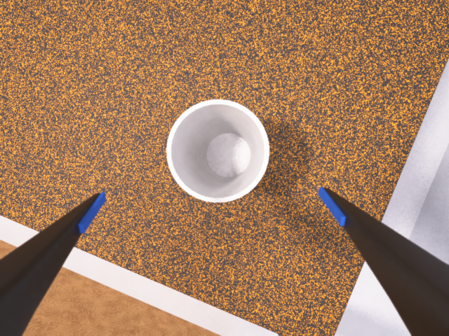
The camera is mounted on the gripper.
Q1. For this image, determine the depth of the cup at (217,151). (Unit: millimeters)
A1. 329 millimeters

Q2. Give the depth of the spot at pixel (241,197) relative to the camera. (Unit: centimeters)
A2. 33.1 centimeters

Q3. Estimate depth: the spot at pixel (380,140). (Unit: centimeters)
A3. 31.8 centimeters

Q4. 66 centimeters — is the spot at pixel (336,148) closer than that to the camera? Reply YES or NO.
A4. YES

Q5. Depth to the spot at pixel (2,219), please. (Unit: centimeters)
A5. 101.0 centimeters

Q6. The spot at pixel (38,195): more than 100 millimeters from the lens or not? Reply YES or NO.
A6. YES

